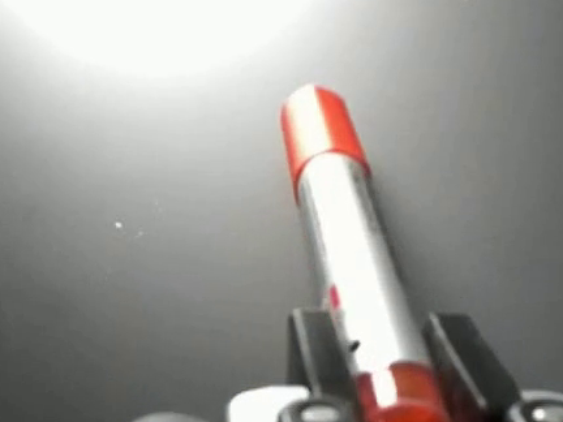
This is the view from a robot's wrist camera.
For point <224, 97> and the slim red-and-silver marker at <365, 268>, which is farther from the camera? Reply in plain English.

For point <224, 97> versus the slim red-and-silver marker at <365, 268>, the deeper object is point <224, 97>.

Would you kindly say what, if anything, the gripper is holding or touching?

The gripper has its fingers on either side of a red-and-silver marker.

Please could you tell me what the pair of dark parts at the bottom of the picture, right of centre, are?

They are the two fingers of the robot's gripper.

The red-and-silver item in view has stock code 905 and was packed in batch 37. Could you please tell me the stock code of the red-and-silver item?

The stock code of the red-and-silver item is 905.

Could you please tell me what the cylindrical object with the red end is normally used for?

Writing or drawing

